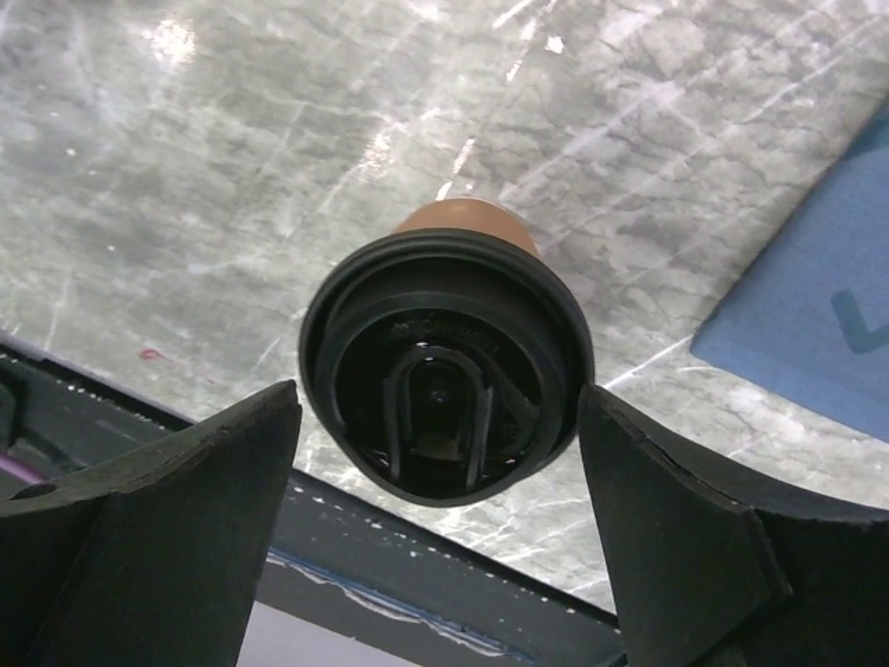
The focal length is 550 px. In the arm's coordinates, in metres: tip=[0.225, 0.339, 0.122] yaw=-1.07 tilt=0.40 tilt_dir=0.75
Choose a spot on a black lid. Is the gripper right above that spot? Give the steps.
Black lid: at (446, 348)
Where the gripper would land: (437, 390)
Error right in the picture ≈ 0.003 m
Error up in the picture ≈ 0.014 m
Picture right, in the arm's axes = (cos(yaw), sin(yaw)) = (cos(-1.07), sin(-1.07)) = (0.480, -0.877)
Picture up, in the arm's axes = (-sin(yaw), cos(yaw)) = (0.877, 0.480)
Move = error right × picture right + error up × picture up = 0.003 × (0.480, -0.877) + 0.014 × (0.877, 0.480) = (0.014, 0.004) m
New position = tip + move = (0.225, 0.339) + (0.014, 0.004) = (0.239, 0.343) m
Length of the move = √(0.014² + 0.004²) = 0.015 m
Lined up (within 0.02 m)? 0.015 < 0.02, so yes
